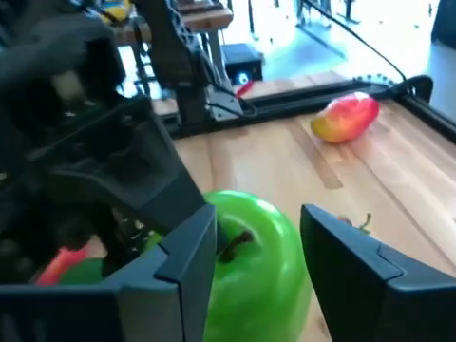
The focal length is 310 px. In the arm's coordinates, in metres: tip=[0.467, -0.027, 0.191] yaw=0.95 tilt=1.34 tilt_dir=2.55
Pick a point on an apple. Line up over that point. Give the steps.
Apple: pixel (253, 258)
Going straight down, the gripper lands at: (271, 272)
Error right in the image ≈ -0.007 m
Error up in the image ≈ 0.007 m
Image right, in the arm's axes = (cos(yaw), sin(yaw)) = (cos(0.95), sin(0.95)) = (0.582, 0.813)
Image up, in the arm's axes = (-sin(yaw), cos(yaw)) = (-0.813, 0.582)
Move = error right · image right + error up · image up = -0.007 · (0.582, 0.813) + 0.007 · (-0.813, 0.582) = (-0.010, -0.002) m
Goal = tip + move = (0.467, -0.027) + (-0.010, -0.002) = (0.457, -0.029) m
Length of the move = √((-0.010)² + (-0.002)²) = 0.010 m
Lined up to begin with (within 0.02 m)? 0.010 < 0.02, so yes
